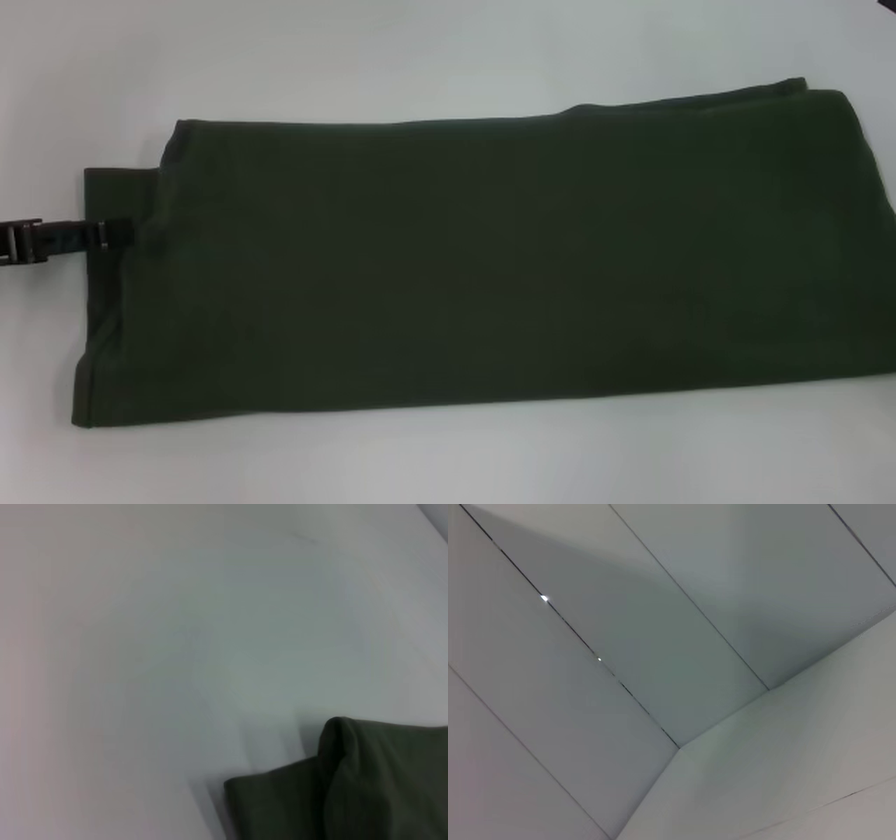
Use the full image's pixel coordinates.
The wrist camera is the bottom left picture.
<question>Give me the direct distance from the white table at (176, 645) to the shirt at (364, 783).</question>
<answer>0.134 m</answer>
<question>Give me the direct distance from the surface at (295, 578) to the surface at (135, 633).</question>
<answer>0.213 m</answer>
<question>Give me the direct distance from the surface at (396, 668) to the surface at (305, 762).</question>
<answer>0.205 m</answer>
